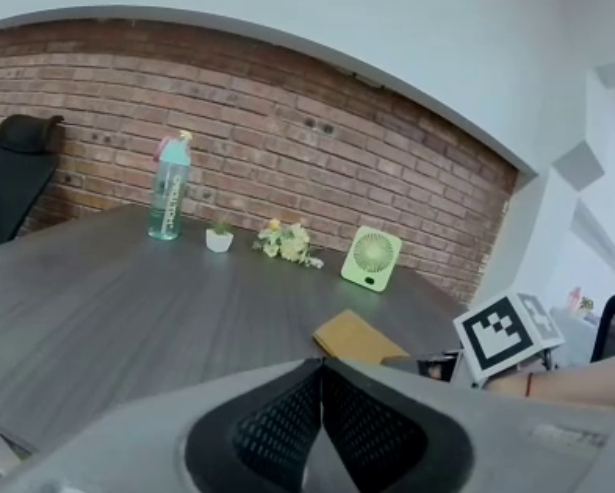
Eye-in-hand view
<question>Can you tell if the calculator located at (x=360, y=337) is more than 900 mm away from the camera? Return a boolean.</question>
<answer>false</answer>
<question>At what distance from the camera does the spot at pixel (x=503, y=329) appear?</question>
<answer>The spot at pixel (x=503, y=329) sits about 162 mm away.</answer>
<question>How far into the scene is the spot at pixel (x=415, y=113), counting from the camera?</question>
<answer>Its depth is about 850 mm.</answer>
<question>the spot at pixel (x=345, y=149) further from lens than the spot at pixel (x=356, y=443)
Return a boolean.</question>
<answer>true</answer>
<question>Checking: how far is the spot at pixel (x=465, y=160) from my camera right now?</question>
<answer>About 939 mm from the camera.</answer>
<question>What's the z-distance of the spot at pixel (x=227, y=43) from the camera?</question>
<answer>Depth: 681 mm.</answer>
